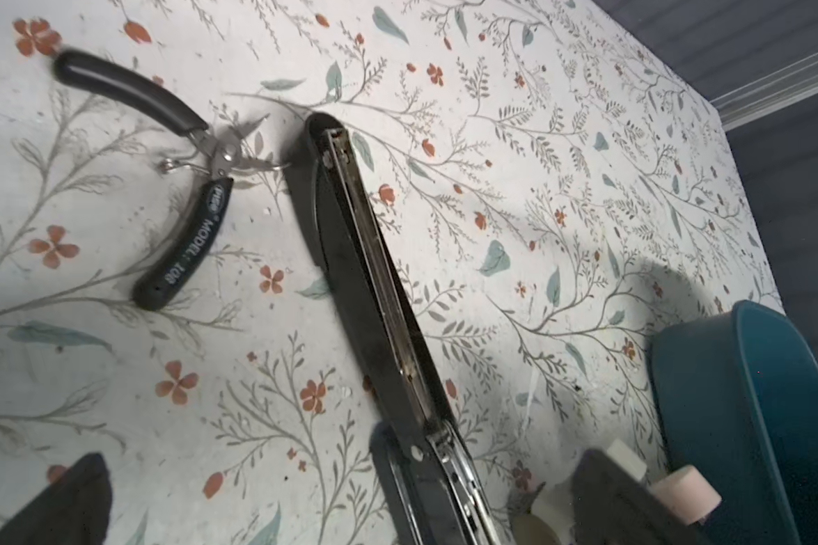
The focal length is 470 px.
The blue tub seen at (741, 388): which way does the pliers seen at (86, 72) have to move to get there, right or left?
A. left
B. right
B
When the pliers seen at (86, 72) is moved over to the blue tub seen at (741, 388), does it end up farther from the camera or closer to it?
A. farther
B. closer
A
